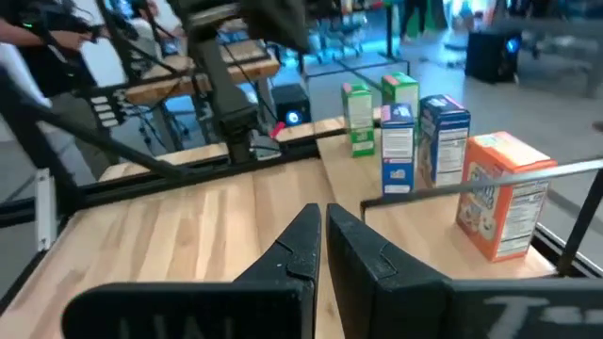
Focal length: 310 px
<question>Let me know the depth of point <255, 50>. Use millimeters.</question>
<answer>1894 mm.</answer>
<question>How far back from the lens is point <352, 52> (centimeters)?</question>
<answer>426.5 cm.</answer>
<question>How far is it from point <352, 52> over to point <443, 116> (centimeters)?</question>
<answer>420.4 cm.</answer>
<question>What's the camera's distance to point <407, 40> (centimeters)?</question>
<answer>444.3 cm.</answer>
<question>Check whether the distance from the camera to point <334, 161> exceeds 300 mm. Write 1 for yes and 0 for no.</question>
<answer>1</answer>
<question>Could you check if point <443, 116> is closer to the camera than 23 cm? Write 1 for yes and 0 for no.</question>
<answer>0</answer>
